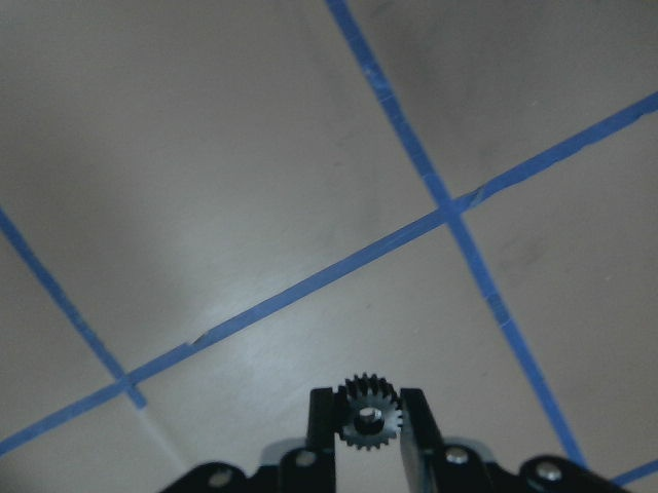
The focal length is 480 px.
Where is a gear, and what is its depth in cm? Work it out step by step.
Location: (371, 421)
Endpoints: (368, 376), (370, 447)
Apparent size = √((370 − 368)² + (447 − 376)²) = 71 px
Actual size ≈ 2.0 cm
Depth = focal length × actual size / apparent size = 480 × 2.0 / 71 = 13.5 cm
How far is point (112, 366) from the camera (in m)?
0.324
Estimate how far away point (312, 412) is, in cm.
13.7
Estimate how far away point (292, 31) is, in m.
0.265
